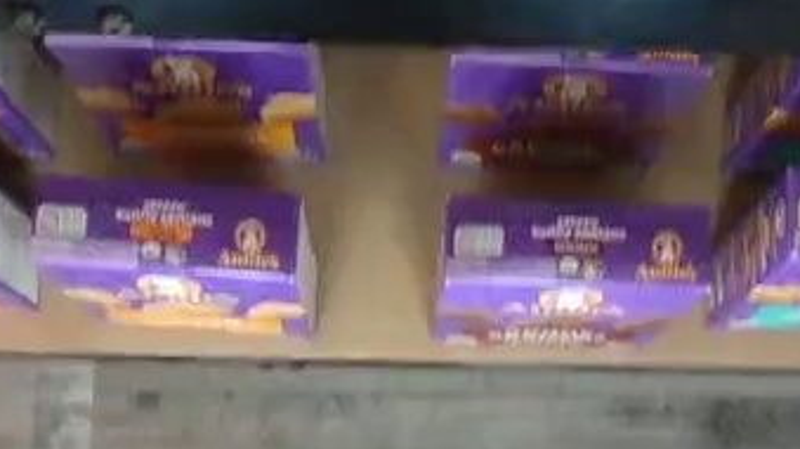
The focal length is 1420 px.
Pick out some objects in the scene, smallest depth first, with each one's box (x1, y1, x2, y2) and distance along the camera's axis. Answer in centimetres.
purple snack box: [437, 199, 710, 347], 73.0 cm
purple snack box: [35, 177, 316, 336], 73.1 cm
purple snack box: [441, 50, 713, 168], 81.5 cm
purple snack box: [45, 33, 326, 161], 82.7 cm

